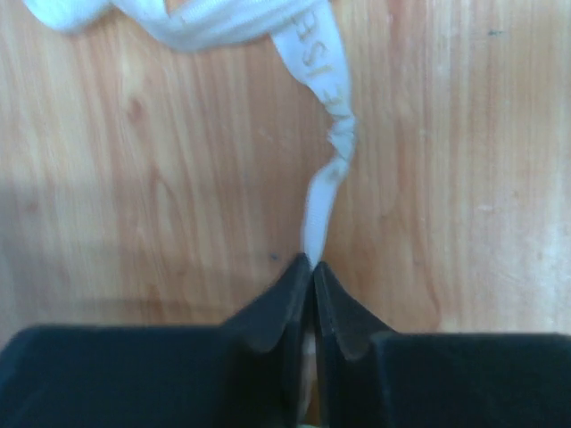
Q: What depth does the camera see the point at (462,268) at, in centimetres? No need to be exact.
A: 13 centimetres
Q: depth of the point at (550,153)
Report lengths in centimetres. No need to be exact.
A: 12 centimetres
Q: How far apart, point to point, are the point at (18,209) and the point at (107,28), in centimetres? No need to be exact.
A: 10 centimetres
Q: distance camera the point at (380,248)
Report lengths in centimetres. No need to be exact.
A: 14 centimetres
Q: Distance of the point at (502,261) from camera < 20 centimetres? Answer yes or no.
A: Yes
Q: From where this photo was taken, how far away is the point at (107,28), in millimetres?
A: 162 millimetres
